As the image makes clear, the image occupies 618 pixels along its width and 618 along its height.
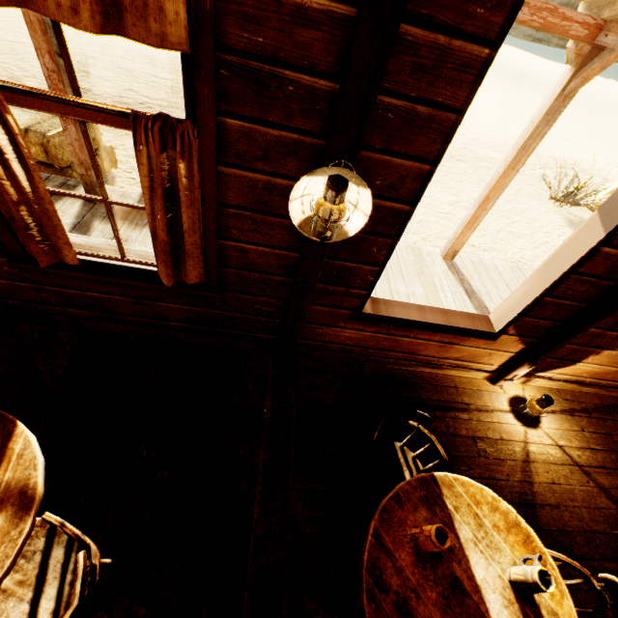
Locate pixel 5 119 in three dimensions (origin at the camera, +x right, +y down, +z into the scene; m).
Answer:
(-1.53, -0.96, 1.56)

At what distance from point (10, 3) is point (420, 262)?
14.5 ft

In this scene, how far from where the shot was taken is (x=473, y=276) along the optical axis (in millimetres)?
4629

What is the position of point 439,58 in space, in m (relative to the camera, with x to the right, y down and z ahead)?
(0.57, -1.09, 1.34)

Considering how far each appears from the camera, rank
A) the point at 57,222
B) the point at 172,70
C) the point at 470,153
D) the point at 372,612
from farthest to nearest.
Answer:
the point at 470,153
the point at 172,70
the point at 57,222
the point at 372,612

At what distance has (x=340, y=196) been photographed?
154cm

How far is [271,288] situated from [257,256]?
1.06 ft

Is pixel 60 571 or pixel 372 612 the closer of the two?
pixel 372 612

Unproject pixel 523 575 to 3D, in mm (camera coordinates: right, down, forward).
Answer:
(1015, 1257, 1460)

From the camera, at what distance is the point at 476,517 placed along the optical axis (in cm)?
170

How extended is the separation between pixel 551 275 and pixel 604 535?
88.3 inches

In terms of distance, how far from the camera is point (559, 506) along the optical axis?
8.70 ft

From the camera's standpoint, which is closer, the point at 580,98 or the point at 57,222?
the point at 57,222

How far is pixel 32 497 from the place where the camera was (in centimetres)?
137

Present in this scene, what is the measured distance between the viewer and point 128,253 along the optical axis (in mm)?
2461

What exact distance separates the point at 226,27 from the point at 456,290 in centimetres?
398

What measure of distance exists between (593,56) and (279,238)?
3.50 m

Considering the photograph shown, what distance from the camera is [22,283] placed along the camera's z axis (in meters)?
2.42

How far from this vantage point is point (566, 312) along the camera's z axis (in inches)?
101

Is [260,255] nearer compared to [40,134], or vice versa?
[260,255]

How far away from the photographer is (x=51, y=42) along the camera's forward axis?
2867 mm

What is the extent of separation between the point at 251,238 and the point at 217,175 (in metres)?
0.45

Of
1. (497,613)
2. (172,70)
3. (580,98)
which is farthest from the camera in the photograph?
(580,98)
